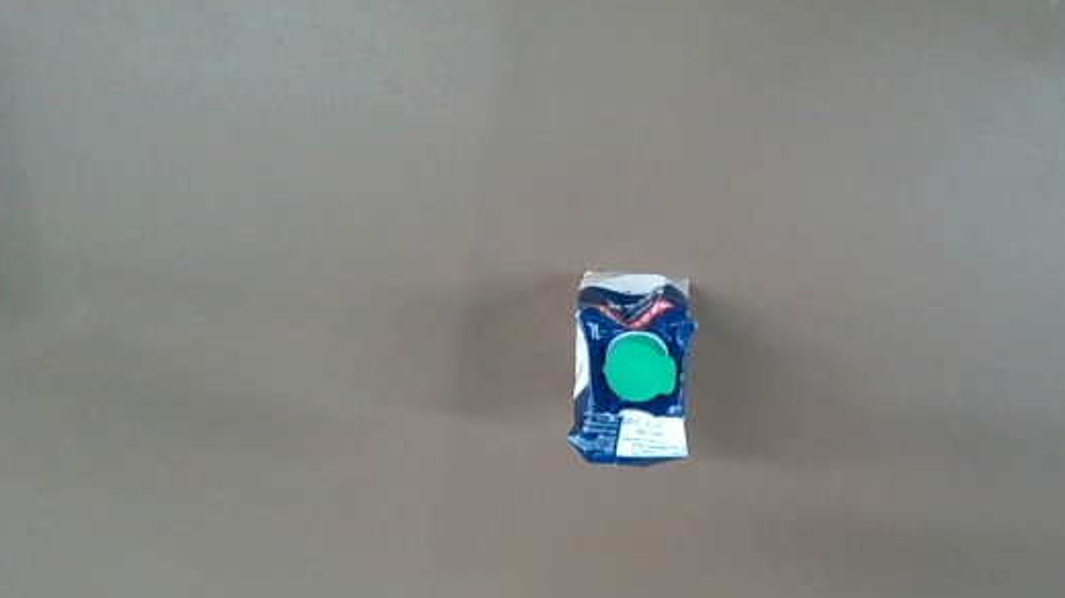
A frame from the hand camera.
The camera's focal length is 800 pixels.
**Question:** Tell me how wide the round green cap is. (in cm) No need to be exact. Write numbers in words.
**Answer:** Three centimetres

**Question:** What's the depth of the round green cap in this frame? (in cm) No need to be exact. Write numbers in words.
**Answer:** Thirty-nine centimetres

